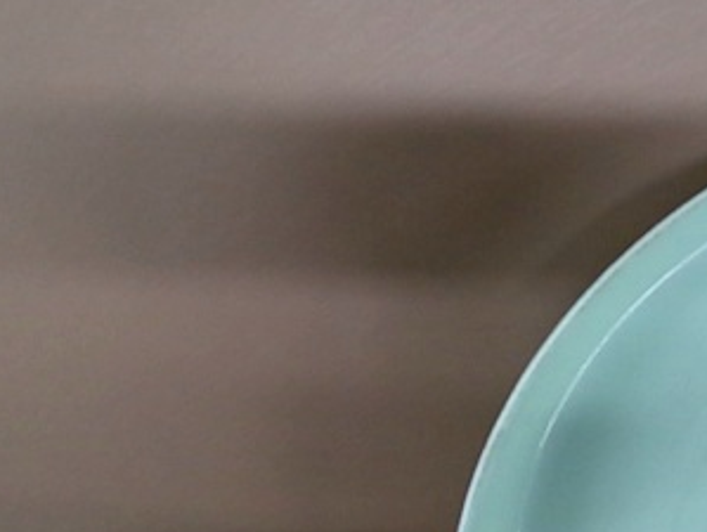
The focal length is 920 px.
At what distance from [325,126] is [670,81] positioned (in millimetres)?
62

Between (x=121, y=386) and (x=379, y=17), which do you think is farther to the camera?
(x=121, y=386)

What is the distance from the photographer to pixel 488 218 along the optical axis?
168mm

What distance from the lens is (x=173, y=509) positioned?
0.629ft

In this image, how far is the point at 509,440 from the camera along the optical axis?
0.517ft

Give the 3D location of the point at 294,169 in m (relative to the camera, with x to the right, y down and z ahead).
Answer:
(-0.010, -0.018, 0.173)

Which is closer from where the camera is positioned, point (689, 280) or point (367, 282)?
point (689, 280)

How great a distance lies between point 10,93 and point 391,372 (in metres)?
0.086

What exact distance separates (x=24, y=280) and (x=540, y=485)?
0.105 m

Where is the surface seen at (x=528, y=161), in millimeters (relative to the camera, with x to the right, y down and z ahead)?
(32, -19, 164)

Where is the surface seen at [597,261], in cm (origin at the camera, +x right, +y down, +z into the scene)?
(4.5, -0.1, 16.6)

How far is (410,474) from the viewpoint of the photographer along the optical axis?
0.181m

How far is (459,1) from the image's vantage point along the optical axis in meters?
0.161

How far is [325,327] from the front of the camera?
178 mm

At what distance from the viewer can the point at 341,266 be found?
6.89 inches

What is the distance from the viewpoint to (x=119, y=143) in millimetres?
178

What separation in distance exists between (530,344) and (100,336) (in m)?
0.083

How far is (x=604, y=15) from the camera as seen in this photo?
157 millimetres

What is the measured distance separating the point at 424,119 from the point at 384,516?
0.079m
